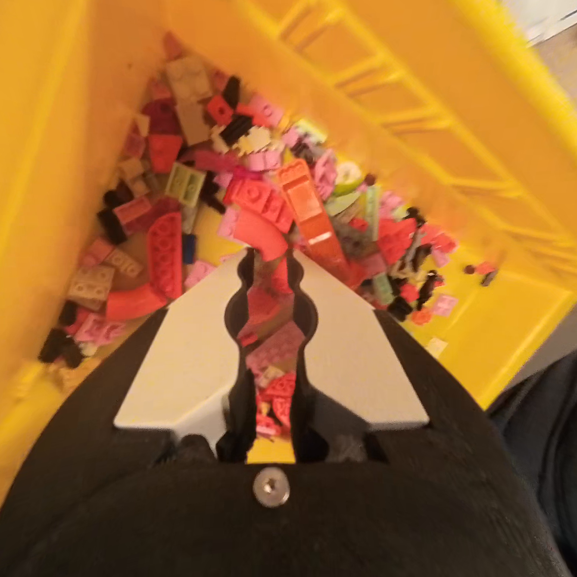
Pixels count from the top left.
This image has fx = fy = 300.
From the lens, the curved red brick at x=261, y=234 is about 14.2 centimeters away.
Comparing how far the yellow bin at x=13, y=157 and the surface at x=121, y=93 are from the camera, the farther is the surface at x=121, y=93.
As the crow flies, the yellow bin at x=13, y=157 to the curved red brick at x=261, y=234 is 9.3 centimeters.
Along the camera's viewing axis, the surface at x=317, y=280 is 11.1 centimeters out.
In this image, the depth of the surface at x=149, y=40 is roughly 10.2 centimeters.
